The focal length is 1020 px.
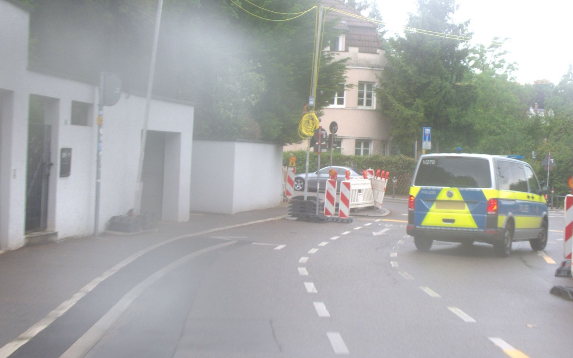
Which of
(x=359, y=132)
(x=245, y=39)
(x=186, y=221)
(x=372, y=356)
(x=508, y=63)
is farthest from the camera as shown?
(x=508, y=63)

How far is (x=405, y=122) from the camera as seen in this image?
5511 centimetres

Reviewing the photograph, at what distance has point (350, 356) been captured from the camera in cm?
850

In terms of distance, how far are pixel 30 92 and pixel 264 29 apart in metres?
15.8

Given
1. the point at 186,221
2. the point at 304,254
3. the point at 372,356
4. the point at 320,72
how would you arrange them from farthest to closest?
the point at 320,72 > the point at 186,221 > the point at 304,254 > the point at 372,356

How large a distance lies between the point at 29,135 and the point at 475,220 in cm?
826

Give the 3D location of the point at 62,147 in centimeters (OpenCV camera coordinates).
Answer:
(-363, -45, 1671)

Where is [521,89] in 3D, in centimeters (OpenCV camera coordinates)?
(1715, -618, 7391)

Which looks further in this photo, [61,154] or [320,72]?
[320,72]

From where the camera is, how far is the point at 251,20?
1205 inches

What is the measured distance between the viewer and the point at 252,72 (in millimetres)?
29898

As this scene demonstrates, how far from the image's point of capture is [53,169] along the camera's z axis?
16.7 meters

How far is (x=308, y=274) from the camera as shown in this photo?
14502mm

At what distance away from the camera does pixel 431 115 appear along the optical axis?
53.4 metres

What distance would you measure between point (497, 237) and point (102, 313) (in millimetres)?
10247

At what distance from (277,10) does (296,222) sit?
8.24 m

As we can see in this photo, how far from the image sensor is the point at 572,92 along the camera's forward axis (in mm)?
69915

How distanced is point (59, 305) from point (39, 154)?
611cm

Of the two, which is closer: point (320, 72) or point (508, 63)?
point (320, 72)

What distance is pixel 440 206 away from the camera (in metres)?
19.1

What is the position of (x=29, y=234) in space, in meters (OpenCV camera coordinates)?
(-3.82, 0.88, 15.29)

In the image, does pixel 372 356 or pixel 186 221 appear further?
pixel 186 221

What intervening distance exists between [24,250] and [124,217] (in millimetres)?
4390
